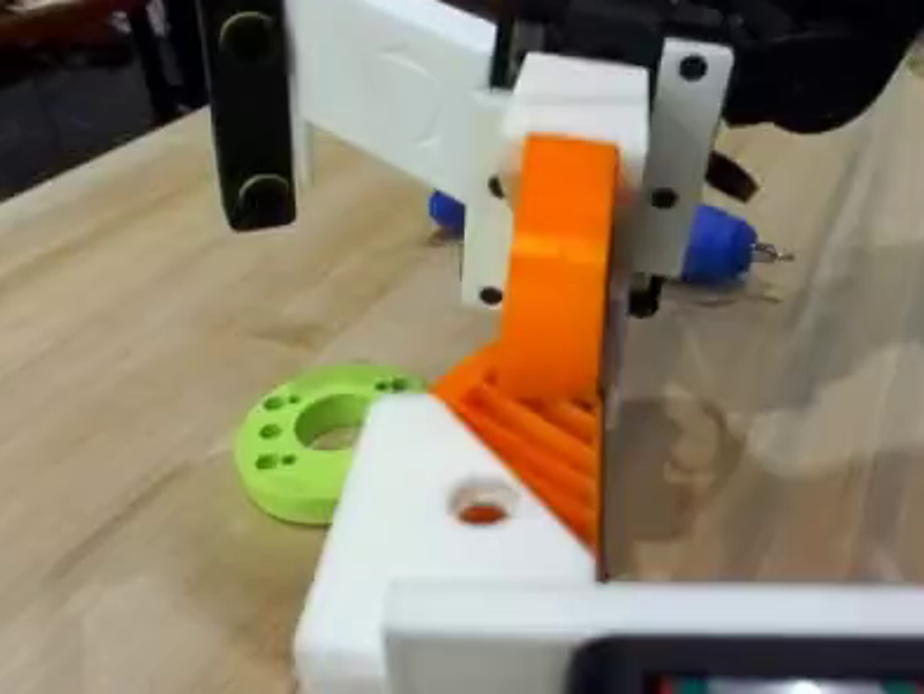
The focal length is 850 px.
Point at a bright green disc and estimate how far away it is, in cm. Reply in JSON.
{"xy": [315, 444], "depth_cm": 39.5}
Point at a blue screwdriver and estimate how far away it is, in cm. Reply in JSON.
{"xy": [718, 242], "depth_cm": 48.1}
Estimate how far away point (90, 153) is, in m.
2.645
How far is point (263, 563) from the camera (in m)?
0.344
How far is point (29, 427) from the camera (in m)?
0.410
